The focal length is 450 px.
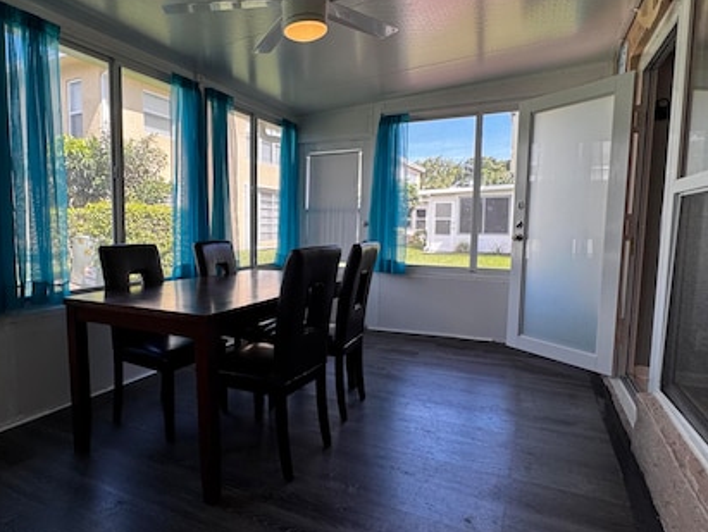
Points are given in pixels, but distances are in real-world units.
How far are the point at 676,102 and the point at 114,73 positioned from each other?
3.17 m

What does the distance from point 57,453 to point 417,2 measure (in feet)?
10.1

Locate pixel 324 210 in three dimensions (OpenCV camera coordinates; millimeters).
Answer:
(-382, -639, 5131)

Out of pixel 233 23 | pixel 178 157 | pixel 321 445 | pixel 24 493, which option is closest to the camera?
pixel 24 493

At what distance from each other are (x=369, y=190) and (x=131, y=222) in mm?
2547

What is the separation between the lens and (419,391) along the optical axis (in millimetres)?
3062

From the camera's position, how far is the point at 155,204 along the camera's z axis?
129 inches

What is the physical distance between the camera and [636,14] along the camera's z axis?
2954 millimetres

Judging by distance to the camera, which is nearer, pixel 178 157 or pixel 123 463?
pixel 123 463

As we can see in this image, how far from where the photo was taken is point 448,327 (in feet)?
15.1

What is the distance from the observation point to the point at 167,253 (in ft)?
11.0

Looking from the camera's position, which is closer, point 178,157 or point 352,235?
point 178,157

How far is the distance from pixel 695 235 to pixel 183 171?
10.1 feet

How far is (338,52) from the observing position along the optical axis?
332 centimetres

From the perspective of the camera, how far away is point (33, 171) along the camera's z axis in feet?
7.34

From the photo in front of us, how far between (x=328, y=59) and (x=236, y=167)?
1.37m

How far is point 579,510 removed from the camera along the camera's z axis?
185cm

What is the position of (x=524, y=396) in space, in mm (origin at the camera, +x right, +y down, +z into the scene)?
(1061, 842, 3049)

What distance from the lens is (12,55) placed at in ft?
7.10

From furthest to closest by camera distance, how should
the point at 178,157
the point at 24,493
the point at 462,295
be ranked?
1. the point at 462,295
2. the point at 178,157
3. the point at 24,493

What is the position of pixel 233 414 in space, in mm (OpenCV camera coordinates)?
(-738, 884, 2583)

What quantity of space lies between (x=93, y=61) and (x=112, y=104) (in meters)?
0.29
